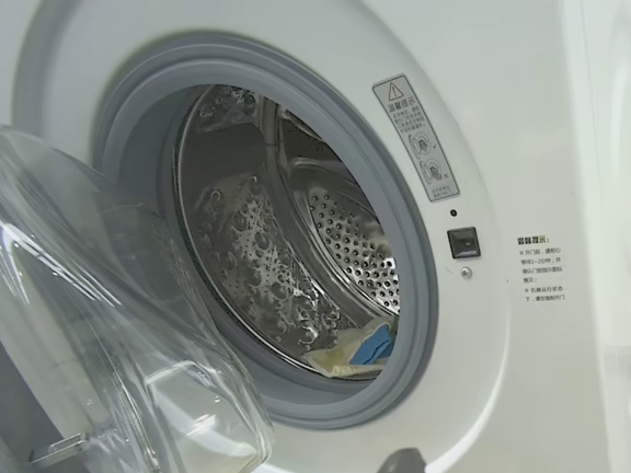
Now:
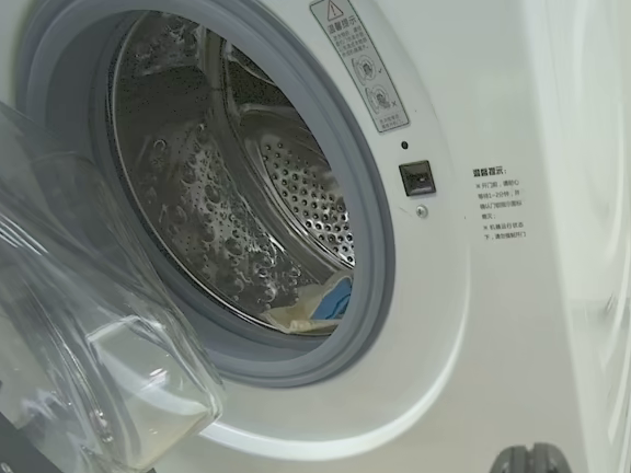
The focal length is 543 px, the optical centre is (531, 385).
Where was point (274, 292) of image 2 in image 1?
[314, 335]
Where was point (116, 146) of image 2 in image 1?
[180, 198]
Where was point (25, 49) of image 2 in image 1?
[106, 113]
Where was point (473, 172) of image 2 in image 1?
[518, 240]
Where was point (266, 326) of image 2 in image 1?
[309, 370]
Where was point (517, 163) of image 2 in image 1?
[559, 233]
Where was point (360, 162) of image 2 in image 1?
[411, 226]
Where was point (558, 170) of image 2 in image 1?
[597, 239]
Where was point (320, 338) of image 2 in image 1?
[361, 383]
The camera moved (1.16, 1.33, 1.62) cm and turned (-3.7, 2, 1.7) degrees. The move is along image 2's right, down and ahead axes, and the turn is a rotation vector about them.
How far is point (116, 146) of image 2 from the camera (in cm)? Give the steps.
In image 1: (180, 198)
Lens distortion: too large to triangulate
Depth ≈ 48.8 cm
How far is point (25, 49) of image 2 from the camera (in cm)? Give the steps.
In image 1: (106, 113)
Lens distortion: too large to triangulate
Depth ≈ 37.6 cm
